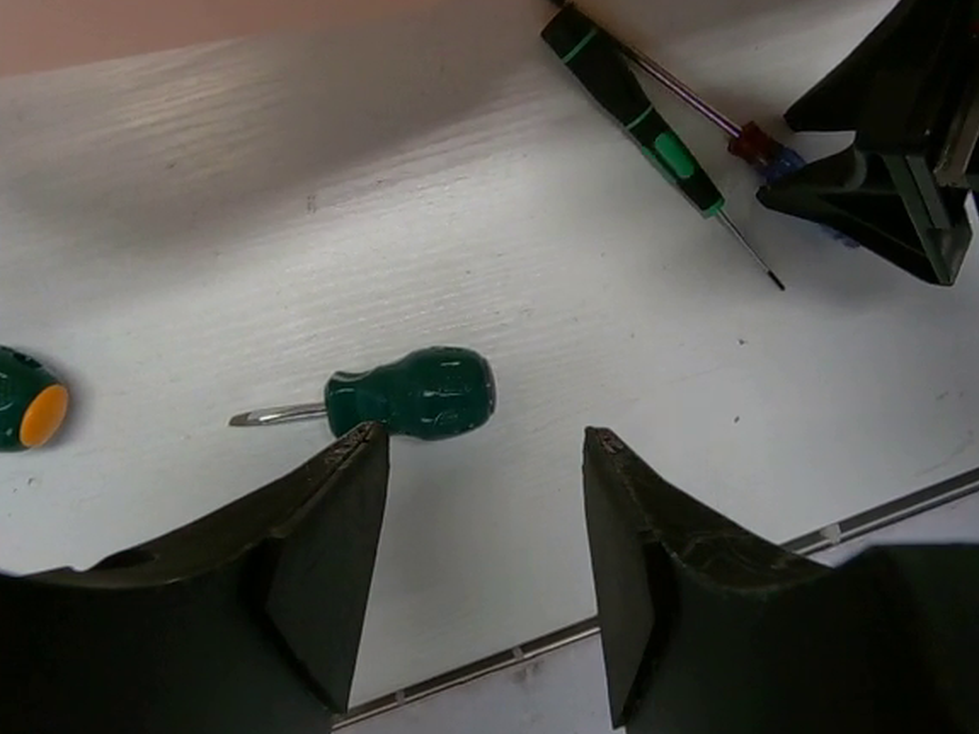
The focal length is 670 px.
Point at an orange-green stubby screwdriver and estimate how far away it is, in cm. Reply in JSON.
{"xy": [12, 397], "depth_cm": 21.0}
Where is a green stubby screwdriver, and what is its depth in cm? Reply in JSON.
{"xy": [409, 397], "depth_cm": 23.9}
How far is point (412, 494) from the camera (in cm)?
27.2
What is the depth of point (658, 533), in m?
0.086
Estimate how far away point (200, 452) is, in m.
0.252
